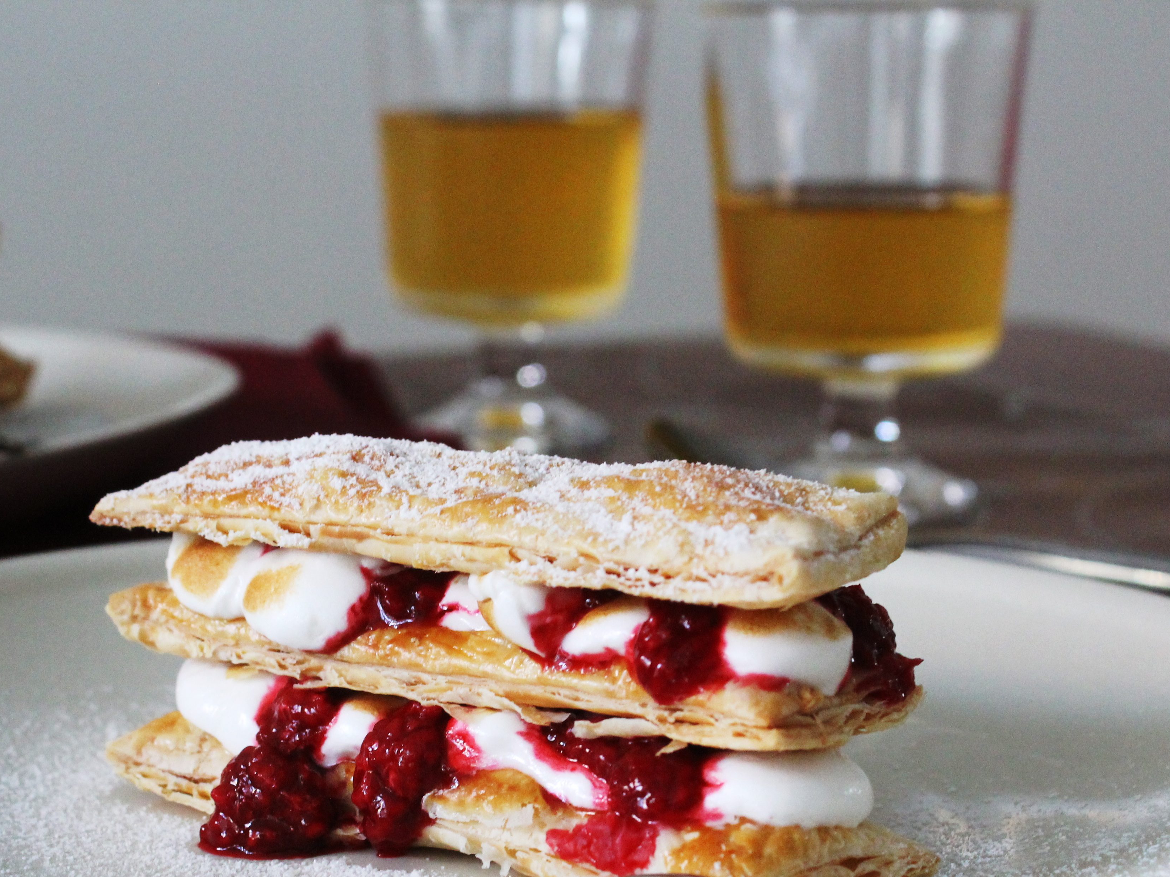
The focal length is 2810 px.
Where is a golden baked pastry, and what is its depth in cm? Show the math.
Pixel: (526, 815)
Endpoints: (113, 756), (923, 874)
Size in the image = √((923 - 113)² + (874 - 756)²) = 819 px
True size ≈ 10.8 cm
Depth = focal length · true size / size in the image = 2810 · 10.8 / 819 = 37.1 cm
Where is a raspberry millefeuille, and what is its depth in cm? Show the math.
Pixel: (527, 664)
Endpoints: (115, 606), (903, 716)
Size in the image = √((903 - 115)² + (716 - 606)²) = 796 px
True size ≈ 11.0 cm
Depth = focal length · true size / size in the image = 2810 · 11.0 / 796 = 38.8 cm
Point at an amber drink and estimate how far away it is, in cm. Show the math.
Pixel: (863, 276)
Endpoints: (723, 276), (1002, 280)
Size in the image = √((1002 - 723)² + (280 - 276)²) = 279 px
True size ≈ 6.1 cm
Depth = focal length · true size / size in the image = 2810 · 6.1 / 279 = 61.4 cm
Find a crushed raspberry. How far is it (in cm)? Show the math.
Pixel: (401, 774)
Endpoints: (378, 852), (421, 703)
Size in the image = √((421 - 378)² + (852 - 703)²) = 155 px
True size ≈ 2.2 cm
Depth = focal length · true size / size in the image = 2810 · 2.2 / 155 = 39.9 cm
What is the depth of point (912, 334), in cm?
61.3
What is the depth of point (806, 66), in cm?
62.2
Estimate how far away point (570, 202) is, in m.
0.696
